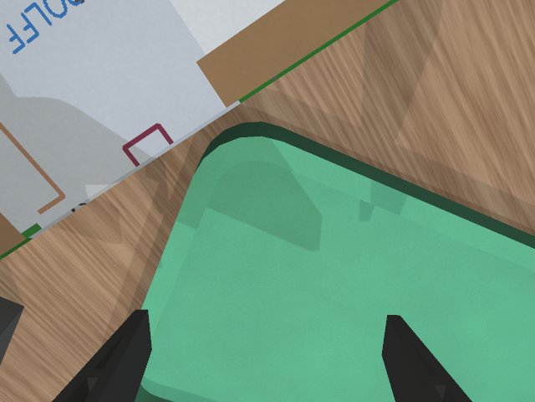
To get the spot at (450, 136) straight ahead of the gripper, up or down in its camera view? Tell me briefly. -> Shift up, then it points at the spot at (450, 136).
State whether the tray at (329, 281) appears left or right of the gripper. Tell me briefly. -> Right, that's it.
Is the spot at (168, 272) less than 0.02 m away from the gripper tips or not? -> Nope.
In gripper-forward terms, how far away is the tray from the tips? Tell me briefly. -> 0.040 m forward.
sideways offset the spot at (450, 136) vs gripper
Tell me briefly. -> Roughly 0.060 m to the right.
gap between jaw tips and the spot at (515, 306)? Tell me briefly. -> Something like 0.105 m.
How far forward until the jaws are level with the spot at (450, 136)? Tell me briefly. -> Close to 0.042 m.
